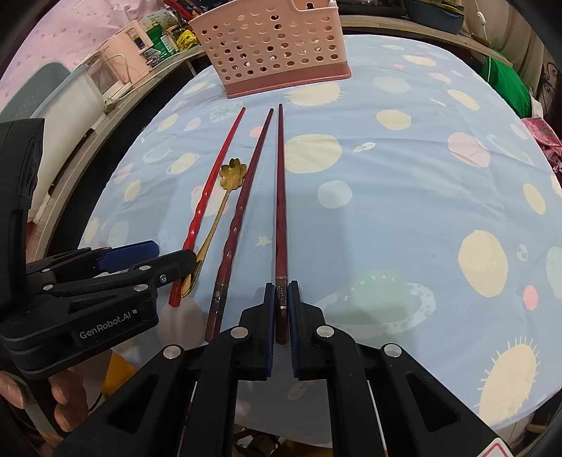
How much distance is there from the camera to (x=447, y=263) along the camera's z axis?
106 millimetres

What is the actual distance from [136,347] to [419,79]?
437mm

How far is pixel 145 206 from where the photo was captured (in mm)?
212

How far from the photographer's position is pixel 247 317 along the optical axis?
0.091 metres

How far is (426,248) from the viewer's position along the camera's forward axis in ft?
0.375

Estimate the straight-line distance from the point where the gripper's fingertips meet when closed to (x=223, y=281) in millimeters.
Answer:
42

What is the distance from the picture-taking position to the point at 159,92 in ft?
1.622

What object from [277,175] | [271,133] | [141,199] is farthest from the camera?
[141,199]

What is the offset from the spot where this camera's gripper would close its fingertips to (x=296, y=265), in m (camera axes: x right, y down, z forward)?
(0.008, -0.019, 0.005)

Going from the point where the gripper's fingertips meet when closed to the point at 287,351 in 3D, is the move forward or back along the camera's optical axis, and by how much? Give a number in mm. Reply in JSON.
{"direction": "back", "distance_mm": 18}

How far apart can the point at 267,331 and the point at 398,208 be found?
0.112 meters

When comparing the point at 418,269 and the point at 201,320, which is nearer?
the point at 418,269

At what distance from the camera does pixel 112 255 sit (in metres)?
0.133

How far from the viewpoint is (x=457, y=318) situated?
9.0 cm

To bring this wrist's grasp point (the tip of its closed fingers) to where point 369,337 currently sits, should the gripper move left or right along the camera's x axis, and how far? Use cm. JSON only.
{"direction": "right", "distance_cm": 4.7}

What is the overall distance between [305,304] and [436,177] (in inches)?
5.31

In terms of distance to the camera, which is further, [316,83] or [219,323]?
[316,83]

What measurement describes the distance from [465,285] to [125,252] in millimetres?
246

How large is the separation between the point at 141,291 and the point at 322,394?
0.106m

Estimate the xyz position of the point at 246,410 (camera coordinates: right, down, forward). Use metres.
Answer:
(-0.022, 0.106, 0.099)

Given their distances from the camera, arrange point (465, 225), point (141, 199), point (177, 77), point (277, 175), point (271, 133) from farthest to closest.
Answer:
point (177, 77)
point (141, 199)
point (271, 133)
point (277, 175)
point (465, 225)

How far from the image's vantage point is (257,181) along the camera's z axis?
0.175 meters

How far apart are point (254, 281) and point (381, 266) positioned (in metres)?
0.079

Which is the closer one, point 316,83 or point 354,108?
point 354,108

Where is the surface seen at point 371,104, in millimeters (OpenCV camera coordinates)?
(94, -138, 185)

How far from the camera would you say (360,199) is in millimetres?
142

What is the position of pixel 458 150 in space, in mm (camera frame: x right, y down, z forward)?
(155, -75, 134)
